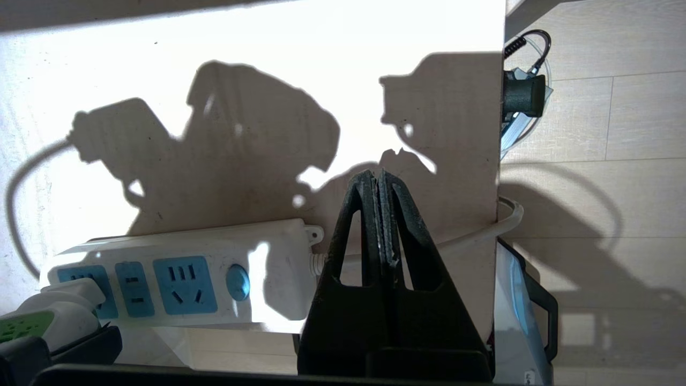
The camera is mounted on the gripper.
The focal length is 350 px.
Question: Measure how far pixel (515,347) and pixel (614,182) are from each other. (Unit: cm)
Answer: Approximately 50.8 cm.

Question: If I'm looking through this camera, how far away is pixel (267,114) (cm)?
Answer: Approximately 21.0 cm.

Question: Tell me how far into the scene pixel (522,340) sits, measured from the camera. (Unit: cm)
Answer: Approximately 78.1 cm.

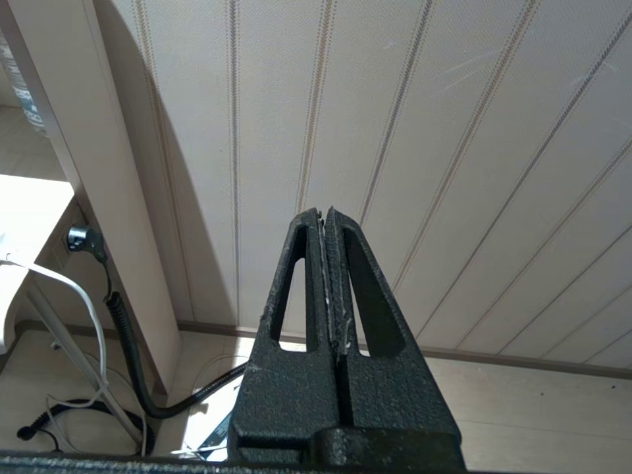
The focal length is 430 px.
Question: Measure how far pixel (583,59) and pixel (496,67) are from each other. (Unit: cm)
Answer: Approximately 10.1 cm.

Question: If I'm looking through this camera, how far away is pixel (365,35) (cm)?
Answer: Approximately 57.4 cm.

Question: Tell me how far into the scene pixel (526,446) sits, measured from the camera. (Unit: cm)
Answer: Approximately 117.8 cm.

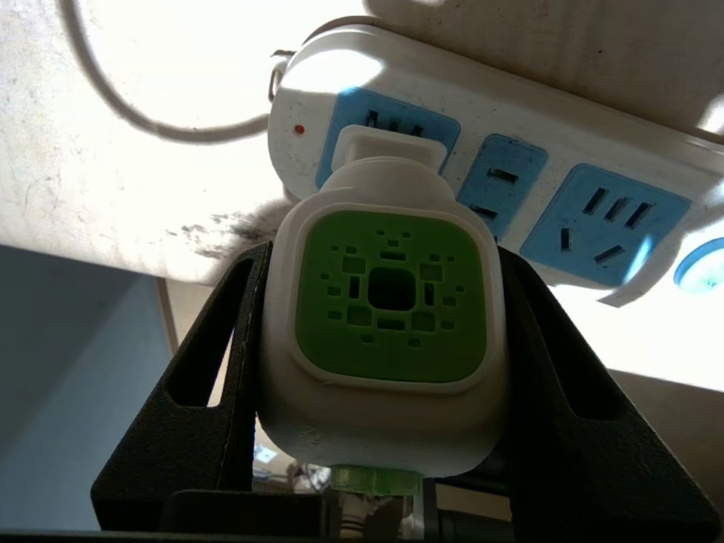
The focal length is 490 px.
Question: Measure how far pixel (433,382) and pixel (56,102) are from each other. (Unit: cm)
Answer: Approximately 17.1 cm.

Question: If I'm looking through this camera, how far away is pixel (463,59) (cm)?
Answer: Approximately 14.8 cm.

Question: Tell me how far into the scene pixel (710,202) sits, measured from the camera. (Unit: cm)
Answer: Approximately 16.6 cm.

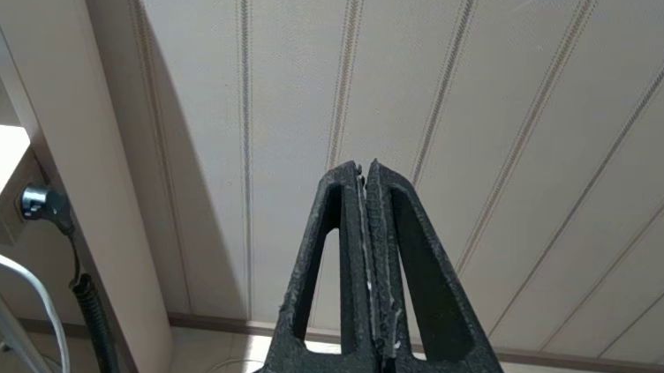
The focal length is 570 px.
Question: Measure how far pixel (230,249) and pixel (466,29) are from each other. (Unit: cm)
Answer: Approximately 63.0 cm.

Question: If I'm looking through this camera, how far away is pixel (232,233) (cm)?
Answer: Approximately 104.3 cm.

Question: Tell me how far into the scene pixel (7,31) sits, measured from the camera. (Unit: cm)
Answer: Approximately 47.7 cm.

